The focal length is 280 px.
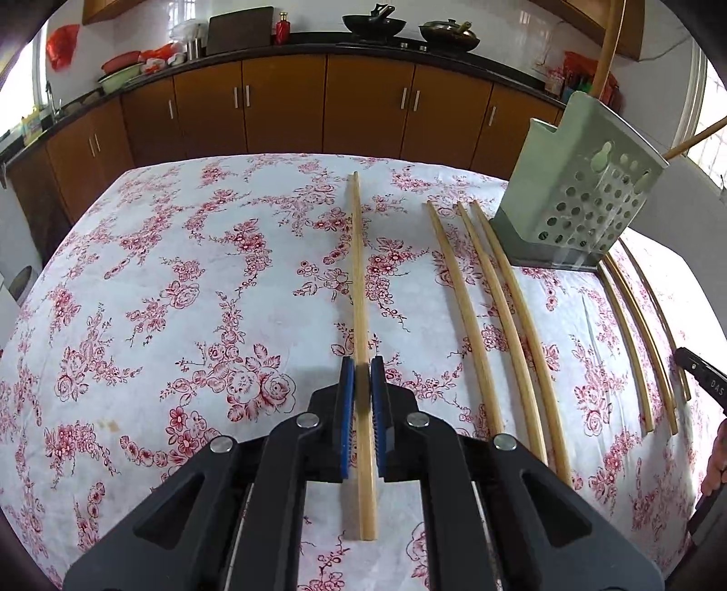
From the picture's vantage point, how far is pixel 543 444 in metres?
0.105

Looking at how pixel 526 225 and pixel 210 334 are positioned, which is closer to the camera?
pixel 210 334

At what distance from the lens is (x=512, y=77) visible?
1204 mm

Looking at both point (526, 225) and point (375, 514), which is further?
point (526, 225)

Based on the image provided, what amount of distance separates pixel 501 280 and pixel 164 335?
0.710 ft

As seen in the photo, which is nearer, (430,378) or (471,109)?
(430,378)

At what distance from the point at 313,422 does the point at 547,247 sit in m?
0.208

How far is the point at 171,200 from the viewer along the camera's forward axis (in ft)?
0.673

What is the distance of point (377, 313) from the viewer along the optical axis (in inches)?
5.97

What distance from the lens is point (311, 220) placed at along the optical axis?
0.197 meters

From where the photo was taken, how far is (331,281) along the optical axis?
0.535 ft

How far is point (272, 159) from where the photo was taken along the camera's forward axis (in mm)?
255

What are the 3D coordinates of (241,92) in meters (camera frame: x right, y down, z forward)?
(-0.536, -0.902, 0.918)

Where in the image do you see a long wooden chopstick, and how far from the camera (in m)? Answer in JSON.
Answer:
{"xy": [358, 272], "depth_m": 0.167}

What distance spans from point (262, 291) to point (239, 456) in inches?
4.08

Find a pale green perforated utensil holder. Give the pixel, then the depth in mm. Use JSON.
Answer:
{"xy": [577, 191], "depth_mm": 139}

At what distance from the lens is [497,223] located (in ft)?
0.691

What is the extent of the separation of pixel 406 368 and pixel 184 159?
1.580m

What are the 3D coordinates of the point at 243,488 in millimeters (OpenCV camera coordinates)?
(-33, 54, 60)

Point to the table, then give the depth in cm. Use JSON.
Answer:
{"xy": [159, 296], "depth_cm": 14.1}
